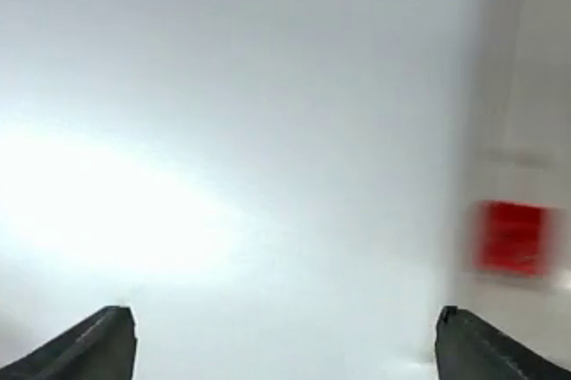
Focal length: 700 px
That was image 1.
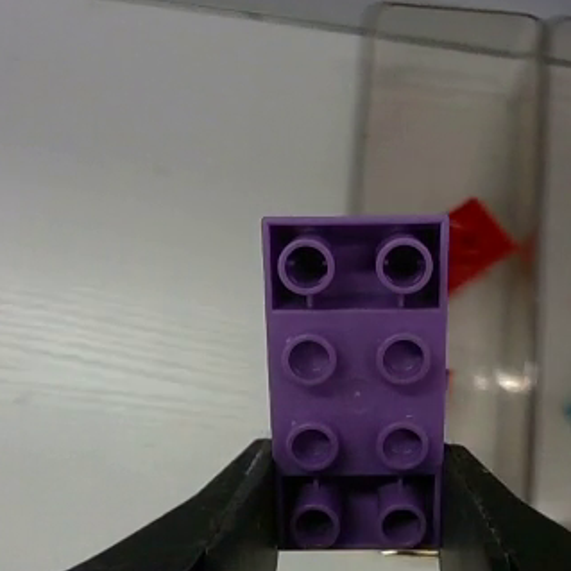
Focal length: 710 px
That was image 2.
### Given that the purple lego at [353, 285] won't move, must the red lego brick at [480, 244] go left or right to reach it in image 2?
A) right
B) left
B) left

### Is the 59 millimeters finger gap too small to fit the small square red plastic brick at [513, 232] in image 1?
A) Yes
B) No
B) No

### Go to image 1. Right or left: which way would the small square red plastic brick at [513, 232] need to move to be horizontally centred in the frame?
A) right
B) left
B) left

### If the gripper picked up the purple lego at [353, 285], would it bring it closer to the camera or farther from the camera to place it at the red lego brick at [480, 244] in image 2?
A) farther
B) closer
A) farther

